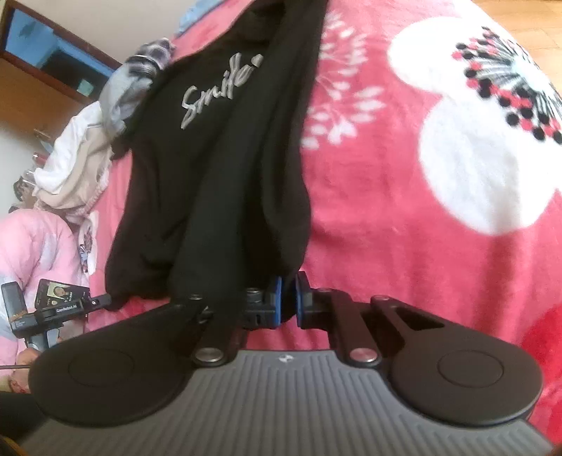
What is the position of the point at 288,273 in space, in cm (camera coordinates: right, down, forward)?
(0.1, 2.7, 13.9)

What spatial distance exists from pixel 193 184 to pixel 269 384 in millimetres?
242

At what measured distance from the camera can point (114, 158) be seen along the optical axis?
502 mm

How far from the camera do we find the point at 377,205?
5.62 inches

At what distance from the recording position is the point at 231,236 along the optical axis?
0.19m

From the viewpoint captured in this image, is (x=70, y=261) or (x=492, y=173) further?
(x=70, y=261)

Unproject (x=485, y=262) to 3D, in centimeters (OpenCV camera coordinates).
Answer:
(10.2, 2.1, 10.4)

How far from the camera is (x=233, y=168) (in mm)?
195

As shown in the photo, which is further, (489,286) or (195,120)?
(195,120)

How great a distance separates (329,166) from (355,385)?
13.9 centimetres

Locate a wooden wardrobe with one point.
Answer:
(42, 94)

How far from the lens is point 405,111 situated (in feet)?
0.47

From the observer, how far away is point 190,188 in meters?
0.26

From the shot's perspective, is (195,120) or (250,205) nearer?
(250,205)

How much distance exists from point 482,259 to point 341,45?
201 millimetres

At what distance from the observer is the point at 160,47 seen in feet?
1.59

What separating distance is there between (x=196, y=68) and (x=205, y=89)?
10.8cm

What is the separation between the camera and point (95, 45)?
1289 mm
